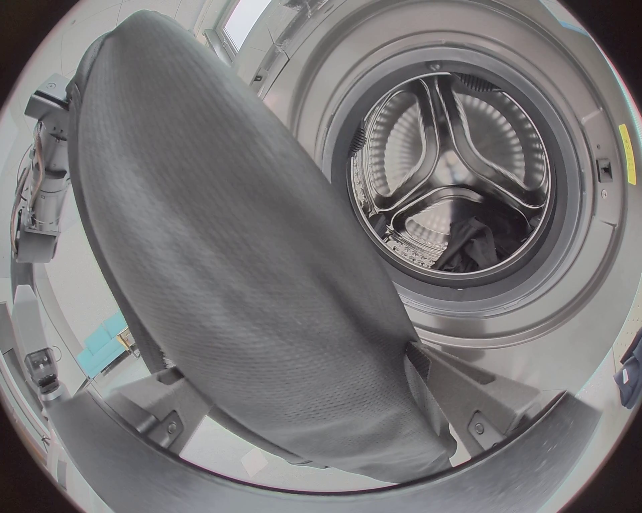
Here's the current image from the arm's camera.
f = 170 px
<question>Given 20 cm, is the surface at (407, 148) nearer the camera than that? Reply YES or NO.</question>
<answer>NO</answer>
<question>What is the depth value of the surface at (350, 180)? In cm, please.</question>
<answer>28.9 cm</answer>
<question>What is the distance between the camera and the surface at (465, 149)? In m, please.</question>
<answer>0.271 m</answer>
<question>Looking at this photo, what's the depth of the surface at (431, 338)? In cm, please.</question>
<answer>24.5 cm</answer>
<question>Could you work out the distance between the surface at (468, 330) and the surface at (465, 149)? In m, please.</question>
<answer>0.362 m</answer>
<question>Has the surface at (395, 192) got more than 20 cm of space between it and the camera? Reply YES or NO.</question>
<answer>YES</answer>
